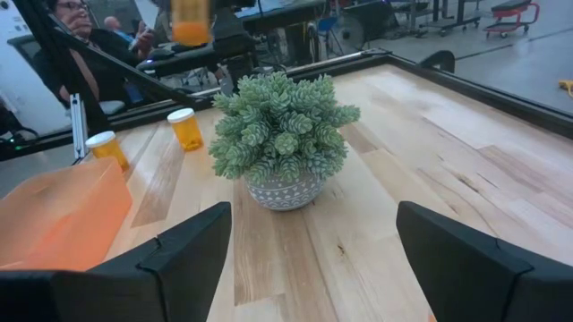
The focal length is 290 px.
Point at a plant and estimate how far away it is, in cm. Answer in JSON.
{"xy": [279, 139], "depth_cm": 26.1}
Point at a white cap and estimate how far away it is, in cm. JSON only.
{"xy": [182, 114], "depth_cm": 50.8}
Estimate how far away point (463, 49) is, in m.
3.493
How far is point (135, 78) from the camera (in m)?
0.640
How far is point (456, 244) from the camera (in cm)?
7.3
